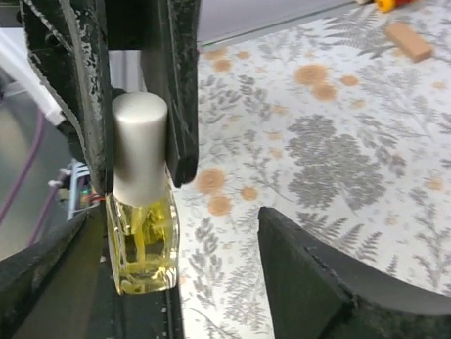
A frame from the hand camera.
How much lateral travel brings the tool tip in line with the white cap @ (141, 110)?
Answer:
Just about 0.010 metres to the left.
Measure the sideways offset of the bottle @ (144, 227) from the jaws.
Answer:
Around 0.010 metres to the left.
